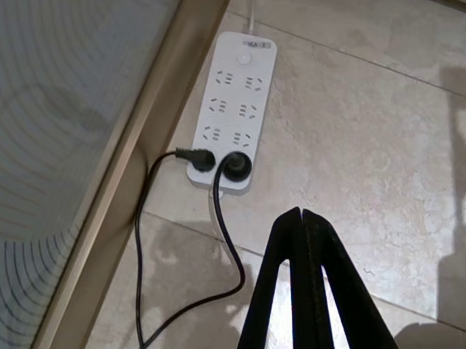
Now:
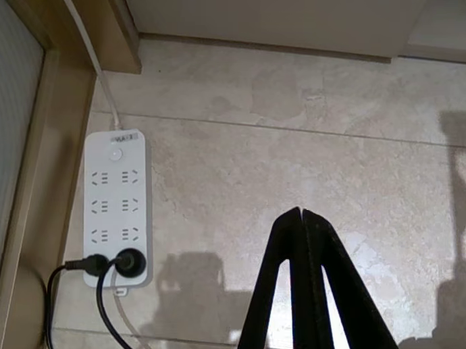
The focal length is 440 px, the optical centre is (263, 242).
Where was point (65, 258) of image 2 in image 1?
[172, 147]
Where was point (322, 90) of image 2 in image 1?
[461, 48]
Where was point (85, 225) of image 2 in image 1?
[199, 120]
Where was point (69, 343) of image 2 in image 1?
[156, 230]
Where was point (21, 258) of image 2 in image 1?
[143, 130]
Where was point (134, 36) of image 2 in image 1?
out of view
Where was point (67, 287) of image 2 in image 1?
[167, 175]
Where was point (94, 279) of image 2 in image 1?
[198, 173]
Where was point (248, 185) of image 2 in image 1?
[364, 124]
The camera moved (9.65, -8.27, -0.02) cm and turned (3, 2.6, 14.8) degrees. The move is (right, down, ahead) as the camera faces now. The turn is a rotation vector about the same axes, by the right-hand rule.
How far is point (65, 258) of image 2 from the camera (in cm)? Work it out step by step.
Same point in image 1: (172, 147)
Lens distortion: small
Corrected for the turn = (172, 147) rotated by (-3, -2.6, -14.8) degrees = (134, 199)
Parallax in x = 134 − 65 = 69 px
Pixels from centre = 134 − 263 = -129 px
Depth = (focal length × move right − pixels from centre × move ahead) ÷ parallax = (440 × 9.65 − (-129) × (-0.02)) ÷ 69 = (4246 − 2.58) ÷ 69 = 4243.42 ÷ 69 = 61.5 cm
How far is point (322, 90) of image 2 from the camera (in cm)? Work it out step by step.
Same point in image 1: (461, 48)
Lens distortion: small
Corrected for the turn = (461, 48) rotated by (-3, -2.6, -14.8) degrees = (383, 38)
Parallax in x = 383 − 322 = 61 px
Pixels from centre = 383 − 263 = 120 px
Depth = (focal length × move right − pixels from centre × move ahead) ÷ parallax = (440 × 9.65 − 120 × (-0.02)) ÷ 61 = (4246 − (-2.4)) ÷ 61 = 4248.4 ÷ 61 = 69.6 cm
